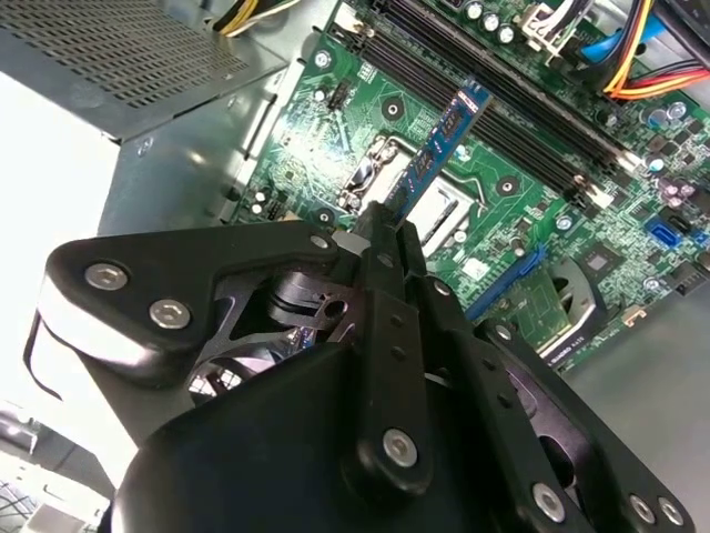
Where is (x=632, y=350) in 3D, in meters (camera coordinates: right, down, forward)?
(0.169, 0.053, 0.264)

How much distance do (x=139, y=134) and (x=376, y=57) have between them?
139mm

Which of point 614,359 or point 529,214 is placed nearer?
point 529,214

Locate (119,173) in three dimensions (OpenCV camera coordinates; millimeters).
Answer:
(-61, -23, 114)

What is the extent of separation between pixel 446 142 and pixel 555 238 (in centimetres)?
13.6

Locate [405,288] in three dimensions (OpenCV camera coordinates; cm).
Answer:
(1.5, 0.8, 13.2)

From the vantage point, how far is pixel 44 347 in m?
0.075

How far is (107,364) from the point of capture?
71mm

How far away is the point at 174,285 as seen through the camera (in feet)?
0.262

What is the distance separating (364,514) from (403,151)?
200 mm

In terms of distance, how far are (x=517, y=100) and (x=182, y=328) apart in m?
0.199

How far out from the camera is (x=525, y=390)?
110 millimetres

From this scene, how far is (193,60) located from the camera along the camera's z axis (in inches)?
6.71

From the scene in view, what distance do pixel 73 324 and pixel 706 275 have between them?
29.1 cm

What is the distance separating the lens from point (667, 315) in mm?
255

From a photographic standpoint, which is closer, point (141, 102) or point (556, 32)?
point (141, 102)

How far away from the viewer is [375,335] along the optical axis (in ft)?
0.288

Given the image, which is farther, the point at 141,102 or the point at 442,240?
the point at 442,240

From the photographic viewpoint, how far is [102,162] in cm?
11.0

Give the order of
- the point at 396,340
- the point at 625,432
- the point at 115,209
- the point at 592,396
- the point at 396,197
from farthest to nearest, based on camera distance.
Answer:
1. the point at 592,396
2. the point at 625,432
3. the point at 396,197
4. the point at 115,209
5. the point at 396,340

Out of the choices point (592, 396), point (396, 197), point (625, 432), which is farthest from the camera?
point (592, 396)

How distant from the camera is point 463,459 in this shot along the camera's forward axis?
7.8 centimetres

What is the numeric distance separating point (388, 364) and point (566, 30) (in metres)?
0.166
